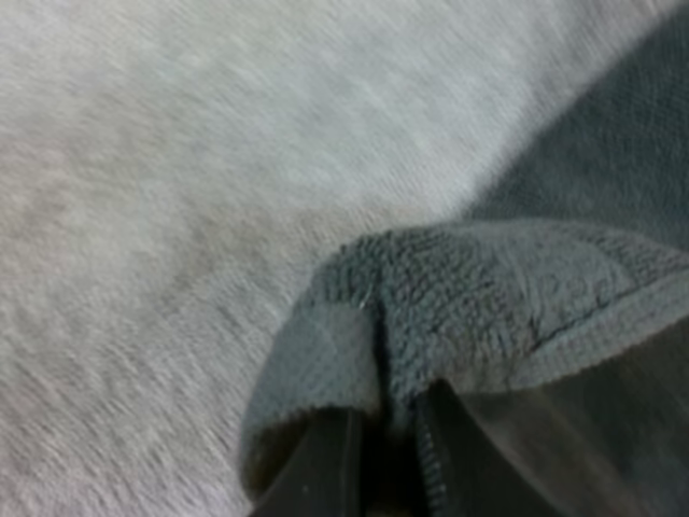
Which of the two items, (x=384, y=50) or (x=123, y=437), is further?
(x=384, y=50)

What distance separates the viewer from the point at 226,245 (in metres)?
0.20

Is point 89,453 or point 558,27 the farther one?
point 558,27

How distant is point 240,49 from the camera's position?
8.22 inches

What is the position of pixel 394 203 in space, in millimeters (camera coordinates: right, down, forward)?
(12, -22, 215)

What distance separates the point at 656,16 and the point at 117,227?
0.661 ft

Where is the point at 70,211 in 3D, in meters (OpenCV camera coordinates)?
(-0.085, -0.017, 0.195)

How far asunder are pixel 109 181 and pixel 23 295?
0.134 ft

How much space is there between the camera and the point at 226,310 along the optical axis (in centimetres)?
20.1

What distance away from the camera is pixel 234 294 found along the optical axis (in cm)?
20.2

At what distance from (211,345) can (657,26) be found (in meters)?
0.19

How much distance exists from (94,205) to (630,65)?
184mm

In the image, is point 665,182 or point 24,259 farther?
point 665,182

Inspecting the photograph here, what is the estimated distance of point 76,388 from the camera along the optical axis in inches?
7.51

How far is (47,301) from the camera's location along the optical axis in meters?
0.19

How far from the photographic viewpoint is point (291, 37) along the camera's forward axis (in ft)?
0.70

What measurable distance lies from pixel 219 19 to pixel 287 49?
0.075 ft

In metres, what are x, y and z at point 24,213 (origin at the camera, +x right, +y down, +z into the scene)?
(-0.097, -0.016, 0.192)

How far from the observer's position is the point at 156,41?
204 mm

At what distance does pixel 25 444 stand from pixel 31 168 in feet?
0.26

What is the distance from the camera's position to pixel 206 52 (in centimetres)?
20.7
